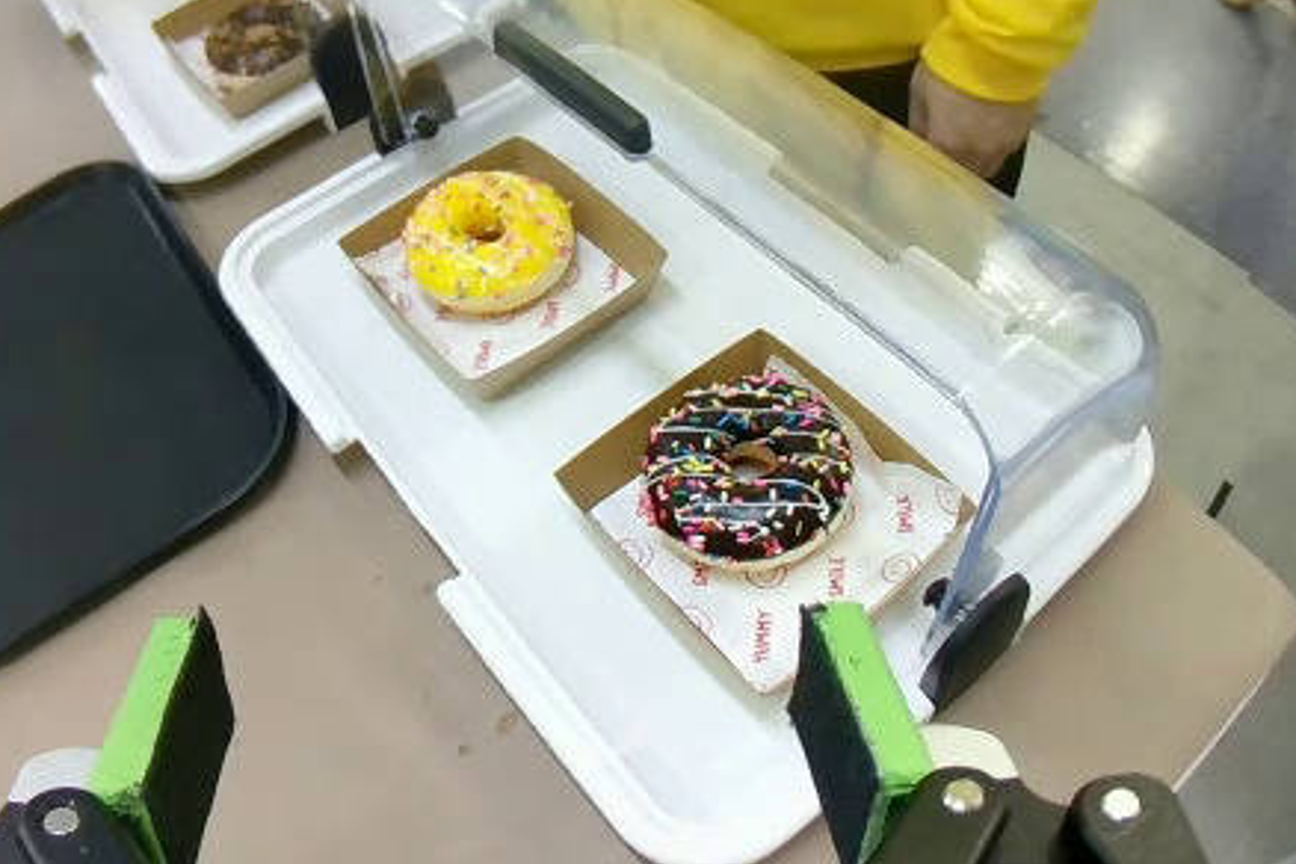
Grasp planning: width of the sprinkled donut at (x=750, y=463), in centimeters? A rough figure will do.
About 9 centimeters, judging by the image.

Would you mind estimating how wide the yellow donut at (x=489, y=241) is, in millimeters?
It measures about 93 millimeters.

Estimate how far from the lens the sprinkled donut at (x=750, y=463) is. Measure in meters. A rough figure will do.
Roughly 0.46 meters from the viewpoint.

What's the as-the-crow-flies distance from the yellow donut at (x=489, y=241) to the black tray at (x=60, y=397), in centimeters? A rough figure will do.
I'd say 28 centimeters.

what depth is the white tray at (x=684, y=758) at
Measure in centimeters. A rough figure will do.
Close to 41 centimeters.

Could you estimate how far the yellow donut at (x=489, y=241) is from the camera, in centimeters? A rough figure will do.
Around 59 centimeters.

